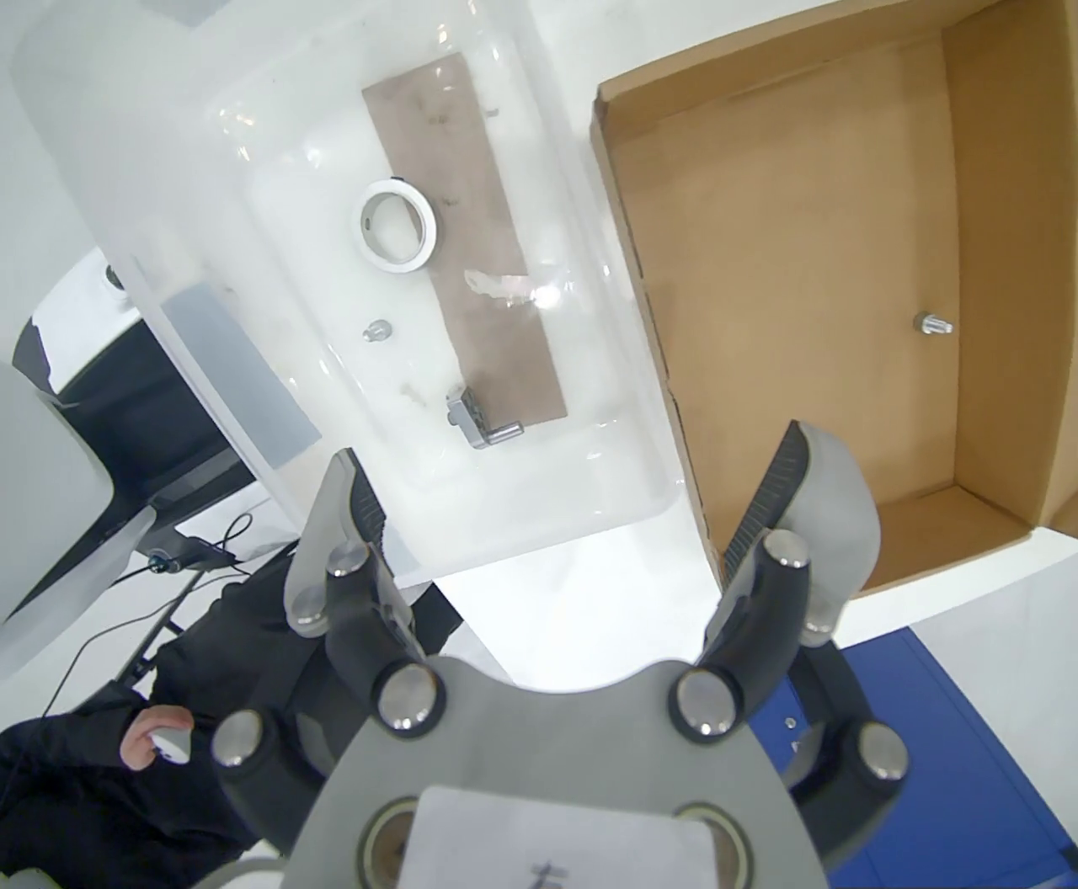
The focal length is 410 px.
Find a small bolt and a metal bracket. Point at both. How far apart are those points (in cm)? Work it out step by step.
Small bolt: at (376, 331), depth ≈ 25.4 cm
Metal bracket: at (476, 421), depth ≈ 26.5 cm
Gap across the image ≈ 8.5 cm
Depth gap = 26.5 - 25.4 = 1.1 cm
Straight-line distance = √(gap across the image² + depth gap²) = √(8.5² + 1.1²) = 8.6 cm
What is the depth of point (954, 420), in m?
0.28
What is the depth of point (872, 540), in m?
0.08
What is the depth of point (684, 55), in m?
0.15
